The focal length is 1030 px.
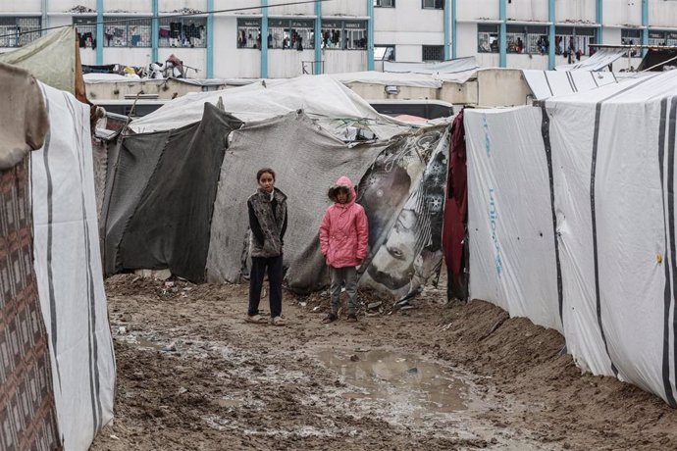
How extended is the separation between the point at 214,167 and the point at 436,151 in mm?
3828

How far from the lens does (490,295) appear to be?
10.2 m

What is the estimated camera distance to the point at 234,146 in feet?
45.6

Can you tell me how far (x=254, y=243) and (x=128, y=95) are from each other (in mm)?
19593

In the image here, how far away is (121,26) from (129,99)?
69.6 ft

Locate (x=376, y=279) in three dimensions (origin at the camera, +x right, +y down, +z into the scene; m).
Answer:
(0.43, 0.62, 11.79)

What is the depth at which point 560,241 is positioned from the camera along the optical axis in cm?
769

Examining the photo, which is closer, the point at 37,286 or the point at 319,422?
the point at 37,286

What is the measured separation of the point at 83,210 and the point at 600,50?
99.1ft

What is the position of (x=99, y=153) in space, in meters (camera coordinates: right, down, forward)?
(-3.55, -1.07, 15.36)

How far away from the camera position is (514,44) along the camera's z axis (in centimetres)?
5344

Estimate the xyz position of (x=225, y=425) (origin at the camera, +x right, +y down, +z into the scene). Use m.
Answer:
(-0.73, 1.28, 6.61)

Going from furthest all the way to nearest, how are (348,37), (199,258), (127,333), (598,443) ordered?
(348,37)
(199,258)
(127,333)
(598,443)

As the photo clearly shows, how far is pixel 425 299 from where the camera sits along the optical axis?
1202 centimetres

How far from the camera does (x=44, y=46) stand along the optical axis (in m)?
8.09

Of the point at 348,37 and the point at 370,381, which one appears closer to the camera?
the point at 370,381

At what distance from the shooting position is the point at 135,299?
13.3m

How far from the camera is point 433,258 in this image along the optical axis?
37.3 ft

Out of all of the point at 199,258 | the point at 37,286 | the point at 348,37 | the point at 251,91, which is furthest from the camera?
the point at 348,37

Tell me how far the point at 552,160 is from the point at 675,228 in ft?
7.52

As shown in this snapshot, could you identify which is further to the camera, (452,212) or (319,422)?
(452,212)

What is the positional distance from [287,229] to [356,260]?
2.00 meters

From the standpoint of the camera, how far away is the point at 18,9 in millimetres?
46781
